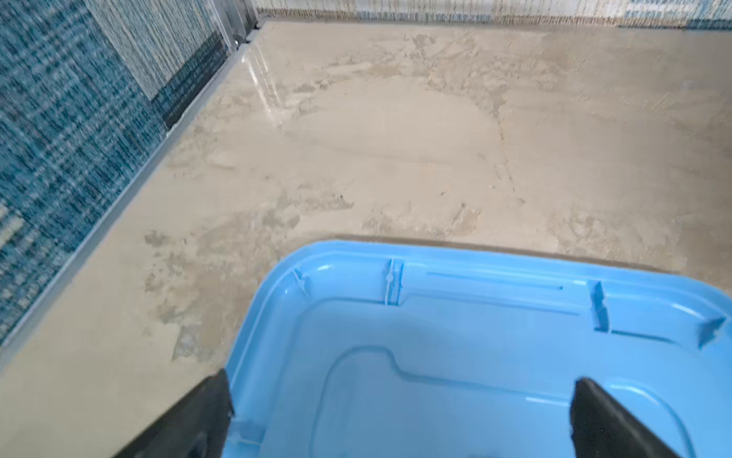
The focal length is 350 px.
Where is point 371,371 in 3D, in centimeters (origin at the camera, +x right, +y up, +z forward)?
(0.3, -6.2, 17.2)

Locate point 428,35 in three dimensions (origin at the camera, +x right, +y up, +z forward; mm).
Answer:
(64, 186, 339)

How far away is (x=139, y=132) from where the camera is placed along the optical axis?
1.149 ft

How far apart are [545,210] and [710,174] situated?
116 mm

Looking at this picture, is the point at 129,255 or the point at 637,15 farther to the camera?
the point at 637,15

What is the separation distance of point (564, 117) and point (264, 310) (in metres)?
0.25

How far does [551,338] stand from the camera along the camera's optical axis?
167 mm

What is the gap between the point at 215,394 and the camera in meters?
0.09

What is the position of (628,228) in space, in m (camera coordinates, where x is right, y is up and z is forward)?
(0.158, 0.000, 0.197)

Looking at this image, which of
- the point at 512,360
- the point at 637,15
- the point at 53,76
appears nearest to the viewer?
the point at 512,360

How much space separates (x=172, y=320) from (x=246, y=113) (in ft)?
0.56

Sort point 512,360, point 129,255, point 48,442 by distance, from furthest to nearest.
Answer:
point 129,255
point 48,442
point 512,360

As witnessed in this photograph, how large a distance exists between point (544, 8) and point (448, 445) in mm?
395

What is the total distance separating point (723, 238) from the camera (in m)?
0.18

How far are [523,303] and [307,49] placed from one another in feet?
1.00

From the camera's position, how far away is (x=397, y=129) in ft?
0.89

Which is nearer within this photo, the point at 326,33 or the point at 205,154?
the point at 205,154

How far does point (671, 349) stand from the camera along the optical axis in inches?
6.21

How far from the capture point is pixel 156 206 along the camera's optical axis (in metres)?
0.26

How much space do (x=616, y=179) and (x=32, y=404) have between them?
1.143 feet

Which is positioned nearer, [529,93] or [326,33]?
[529,93]

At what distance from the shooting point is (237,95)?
321 millimetres

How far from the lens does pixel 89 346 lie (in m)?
0.21
